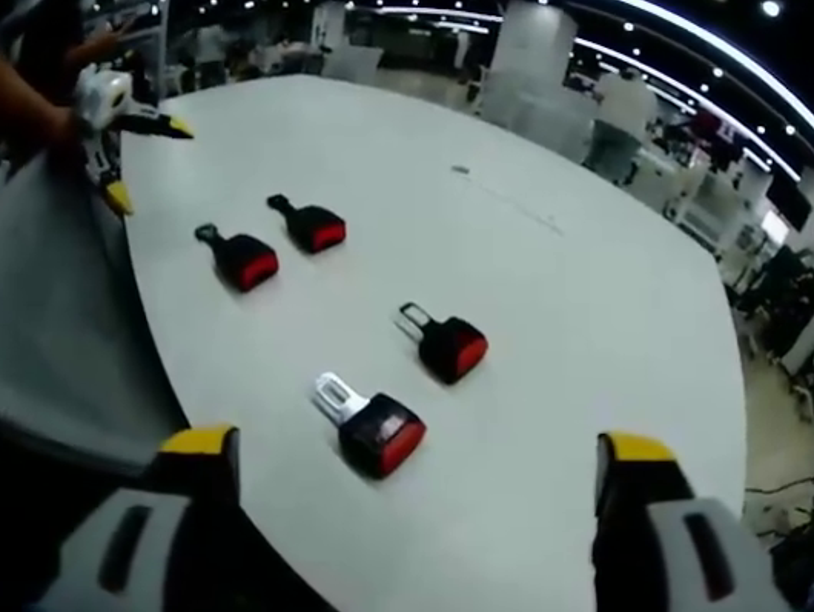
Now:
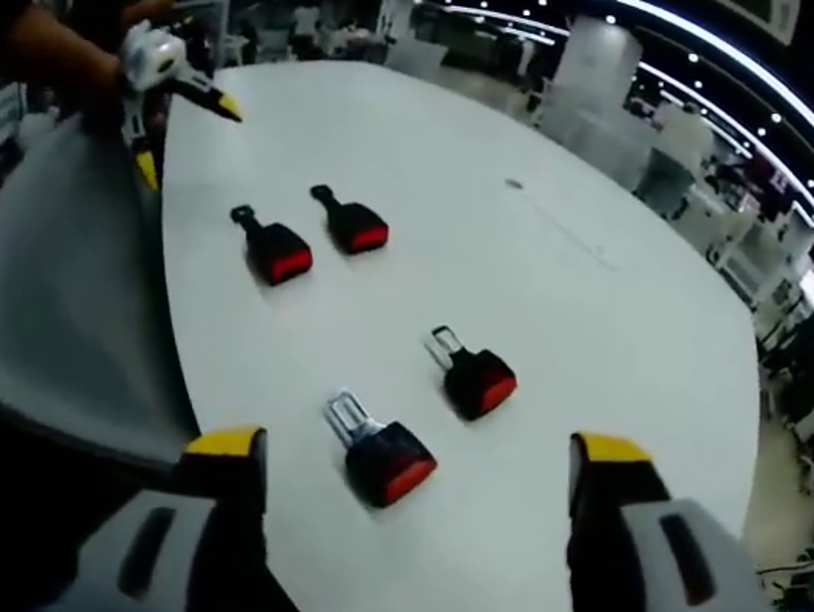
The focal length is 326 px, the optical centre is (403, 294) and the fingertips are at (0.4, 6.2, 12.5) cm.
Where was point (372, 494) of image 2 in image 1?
[369, 467]
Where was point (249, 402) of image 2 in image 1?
[236, 398]
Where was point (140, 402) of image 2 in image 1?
[133, 407]
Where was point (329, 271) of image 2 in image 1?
[295, 271]
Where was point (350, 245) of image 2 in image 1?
[312, 244]
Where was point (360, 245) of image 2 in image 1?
[321, 243]
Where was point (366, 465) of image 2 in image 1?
[359, 440]
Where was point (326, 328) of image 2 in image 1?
[299, 321]
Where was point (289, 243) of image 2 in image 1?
[254, 250]
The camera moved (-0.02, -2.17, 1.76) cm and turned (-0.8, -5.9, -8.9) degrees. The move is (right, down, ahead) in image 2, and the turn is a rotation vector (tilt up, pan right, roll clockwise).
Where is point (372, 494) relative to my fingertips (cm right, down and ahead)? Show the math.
Same point in image 1: (369, 467)
Lens distortion: too large to triangulate
Depth by eye: about 18.3 cm
Right of the camera: about -2.0 cm
Down from the camera: about 13.0 cm
Offset = (right, down, depth) - fingertips = (-2.0, 13.0, 18.3) - (0.4, 6.2, 12.5) = (-2.4, 6.8, 5.8) cm
Between the fingers? no
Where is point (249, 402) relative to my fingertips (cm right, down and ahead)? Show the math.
Same point in image 1: (236, 398)
Lens distortion: significant, but it mostly cancels in the depth
Without the rotation = (236, 398) rotated by (0.8, 5.9, 8.9) degrees = (264, 365)
Disparity in y = 365 - 402 = -37 px
Pixels from centre = 365 - 294 = 71 px
Depth = (focal length * move down - pixels from centre * move ahead) / disparity = (326 * (-2.17) - 71 * 1.76) / (-37) = (-707.42 - 124.96) / (-37) = -832.38 / (-37) = 22.5 cm
Right of the camera: about -12.1 cm
Down from the camera: about 8.4 cm
Offset = (right, down, depth) - fingertips = (-12.1, 8.4, 22.5) - (0.4, 6.2, 12.5) = (-12.5, 2.2, 10.0) cm
Between the fingers? no
